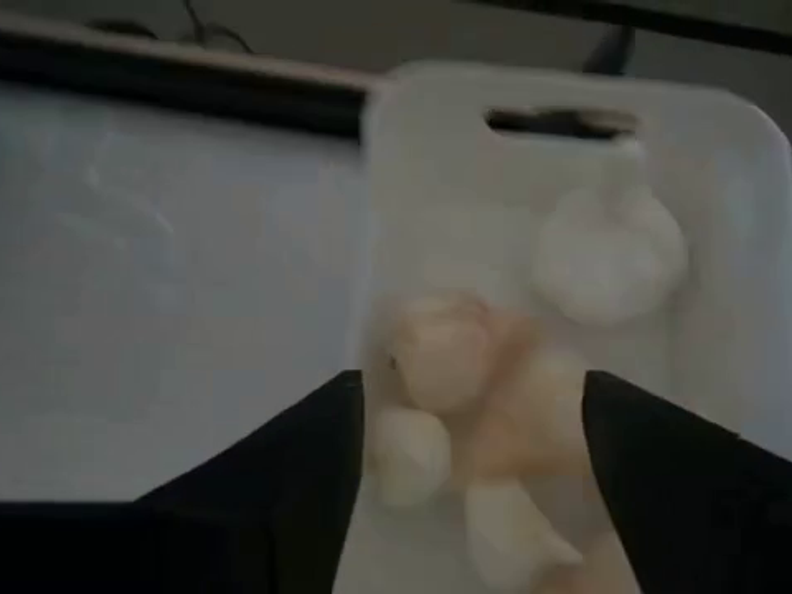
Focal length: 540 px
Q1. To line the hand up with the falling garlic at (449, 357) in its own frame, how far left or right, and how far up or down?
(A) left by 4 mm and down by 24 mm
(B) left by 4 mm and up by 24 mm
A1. (A)

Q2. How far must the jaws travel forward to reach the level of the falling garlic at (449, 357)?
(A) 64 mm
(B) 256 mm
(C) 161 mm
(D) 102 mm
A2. (A)

